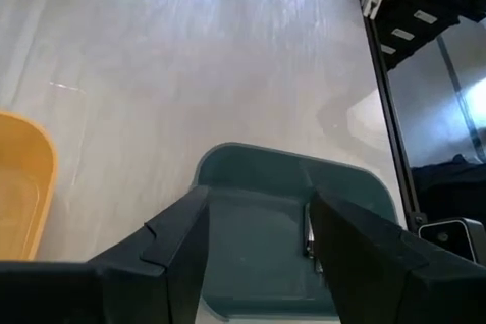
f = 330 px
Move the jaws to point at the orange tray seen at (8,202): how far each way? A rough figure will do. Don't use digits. One hundred forty-one millimetres to the left, forty-eight millimetres down.
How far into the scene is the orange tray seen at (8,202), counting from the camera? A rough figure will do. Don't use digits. Two hundred three millimetres.
